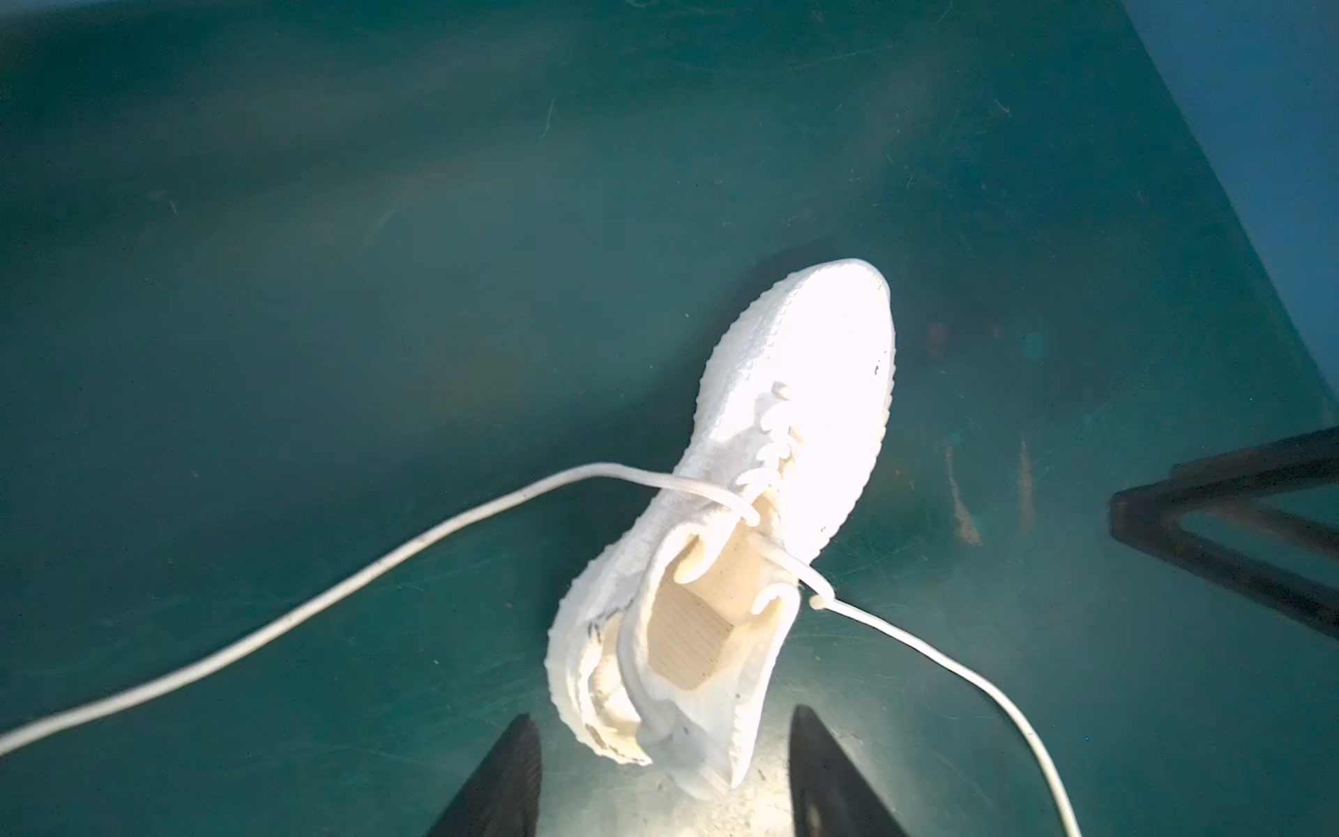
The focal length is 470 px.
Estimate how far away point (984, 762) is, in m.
0.239
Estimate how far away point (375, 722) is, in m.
0.188
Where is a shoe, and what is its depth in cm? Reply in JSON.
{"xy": [778, 440], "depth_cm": 19.0}
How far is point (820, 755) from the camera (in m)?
0.078
